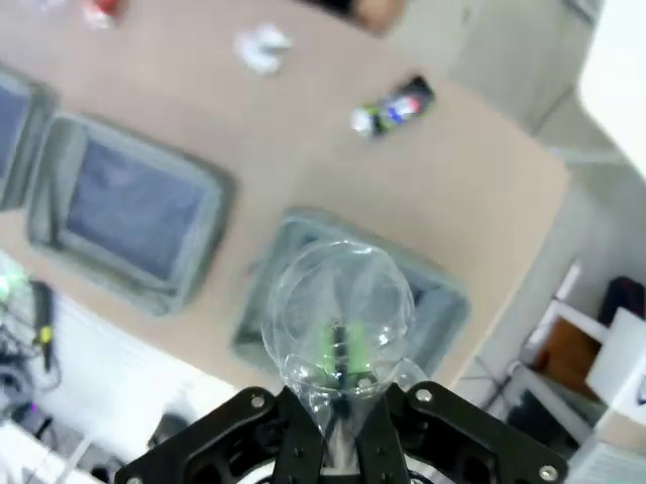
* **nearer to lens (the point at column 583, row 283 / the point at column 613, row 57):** the point at column 613, row 57
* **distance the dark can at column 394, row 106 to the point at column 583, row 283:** 163.3 centimeters
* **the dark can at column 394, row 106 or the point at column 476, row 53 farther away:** the point at column 476, row 53
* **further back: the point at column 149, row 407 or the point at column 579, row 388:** the point at column 579, row 388
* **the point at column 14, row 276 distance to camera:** 66.7 centimeters
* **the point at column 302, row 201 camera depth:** 51.8 centimeters
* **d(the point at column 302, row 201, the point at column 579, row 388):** 195.1 centimeters
